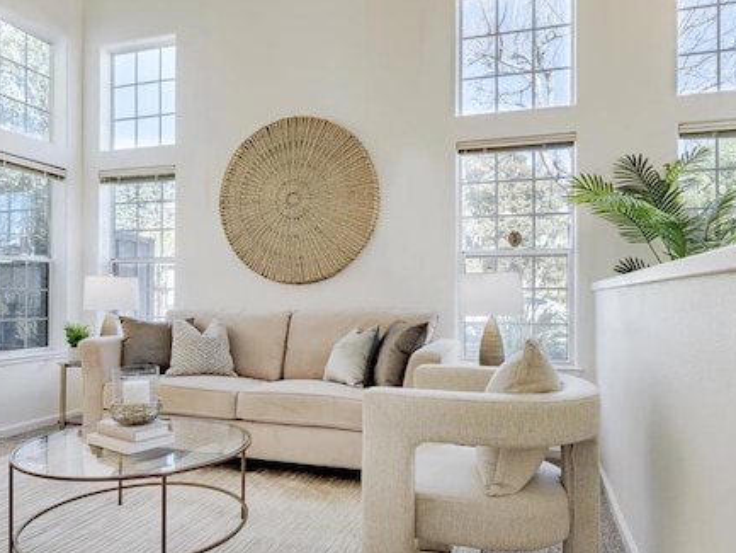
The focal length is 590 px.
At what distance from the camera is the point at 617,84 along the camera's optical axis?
12.3 feet

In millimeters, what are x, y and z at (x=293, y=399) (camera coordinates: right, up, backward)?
(-414, -673, -3193)

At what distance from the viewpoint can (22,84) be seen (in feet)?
14.4

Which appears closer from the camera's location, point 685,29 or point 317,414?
point 317,414

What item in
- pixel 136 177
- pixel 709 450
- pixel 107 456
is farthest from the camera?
pixel 136 177

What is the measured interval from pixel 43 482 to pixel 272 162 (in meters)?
2.58

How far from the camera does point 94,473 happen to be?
1.90m

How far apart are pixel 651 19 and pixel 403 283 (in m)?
2.21

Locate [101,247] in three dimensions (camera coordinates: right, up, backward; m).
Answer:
(-2.21, 0.24, -4.76)

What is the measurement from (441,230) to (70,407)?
10.6 feet

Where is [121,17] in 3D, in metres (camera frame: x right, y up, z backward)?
(-2.01, 2.10, -4.75)

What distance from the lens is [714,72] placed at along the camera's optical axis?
3.72 meters

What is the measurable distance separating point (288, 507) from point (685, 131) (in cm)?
316

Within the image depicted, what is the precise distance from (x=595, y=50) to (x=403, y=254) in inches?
68.7

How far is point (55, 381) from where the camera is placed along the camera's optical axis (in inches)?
176

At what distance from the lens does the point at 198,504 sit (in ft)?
8.93

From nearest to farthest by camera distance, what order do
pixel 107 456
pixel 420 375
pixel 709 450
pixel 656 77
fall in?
pixel 709 450 → pixel 107 456 → pixel 420 375 → pixel 656 77

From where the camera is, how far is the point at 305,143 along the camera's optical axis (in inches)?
170

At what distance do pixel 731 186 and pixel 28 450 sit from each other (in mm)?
3973

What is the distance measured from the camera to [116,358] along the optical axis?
3695 mm

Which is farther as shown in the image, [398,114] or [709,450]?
[398,114]

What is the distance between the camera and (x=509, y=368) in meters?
1.82
